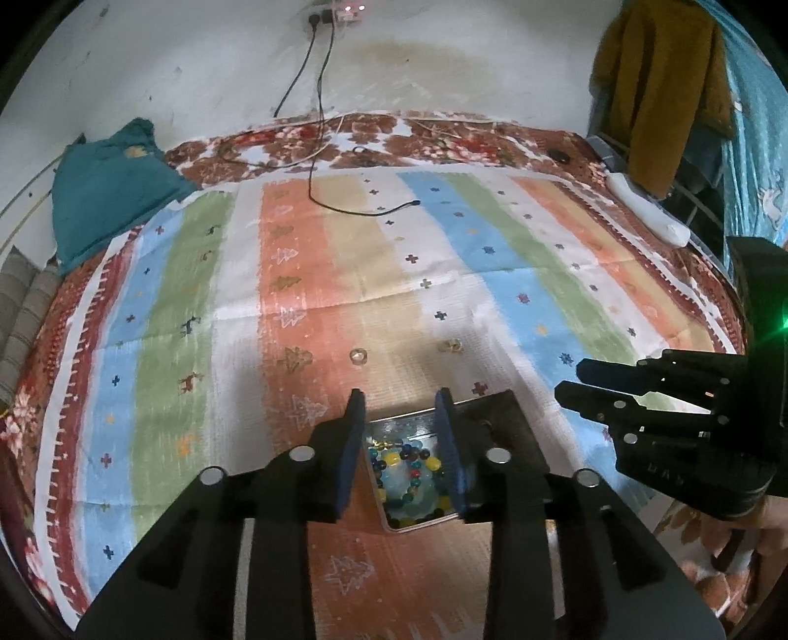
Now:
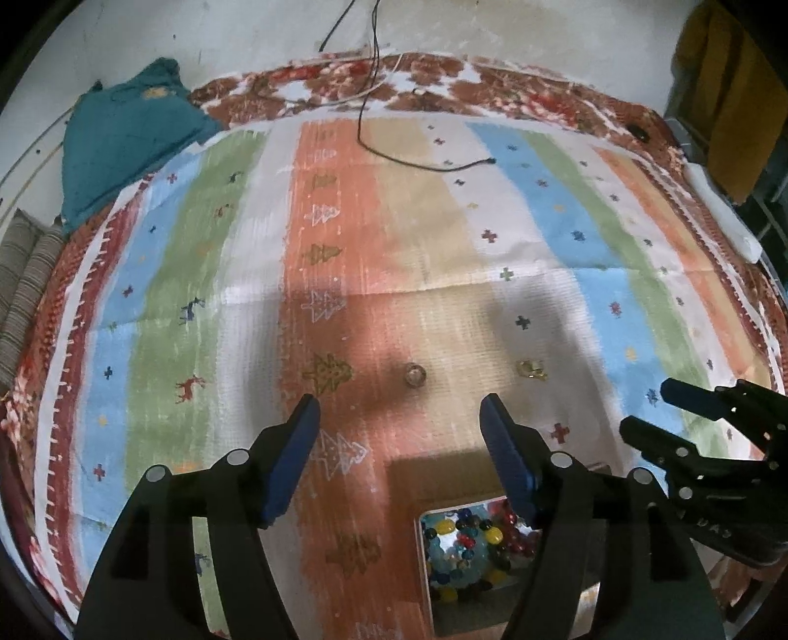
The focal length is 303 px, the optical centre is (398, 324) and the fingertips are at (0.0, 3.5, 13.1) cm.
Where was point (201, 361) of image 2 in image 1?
[199, 362]
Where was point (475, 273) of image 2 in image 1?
[401, 285]
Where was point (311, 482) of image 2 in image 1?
[286, 434]
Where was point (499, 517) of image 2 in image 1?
[435, 450]
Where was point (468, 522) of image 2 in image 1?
[409, 452]
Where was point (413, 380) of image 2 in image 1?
[358, 360]
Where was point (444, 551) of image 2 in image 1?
[395, 478]
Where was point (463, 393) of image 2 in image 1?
[396, 366]
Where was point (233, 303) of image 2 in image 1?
[222, 319]
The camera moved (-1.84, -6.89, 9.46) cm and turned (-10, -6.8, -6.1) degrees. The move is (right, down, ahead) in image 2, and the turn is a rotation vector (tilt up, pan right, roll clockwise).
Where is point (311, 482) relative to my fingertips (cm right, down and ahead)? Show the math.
In image 1: (286, 434)
Lens distortion: too large to triangulate
Depth ≈ 19.4 cm
Right of the camera ≈ -6.4 cm
Down from the camera ≈ 11.6 cm
Offset = (right, down, depth) - fingertips = (-6.4, 11.6, 19.4) - (0.0, 3.5, 13.1) = (-6.4, 8.1, 6.3) cm
Between the fingers? no
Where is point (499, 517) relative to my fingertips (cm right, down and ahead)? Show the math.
In image 1: (435, 450)
Lens distortion: too large to triangulate
Depth ≈ 18.6 cm
Right of the camera ≈ 7.6 cm
Down from the camera ≈ 14.6 cm
Offset = (right, down, depth) - fingertips = (7.6, 14.6, 18.6) - (0.0, 3.5, 13.1) = (7.6, 11.1, 5.5) cm
Between the fingers? no
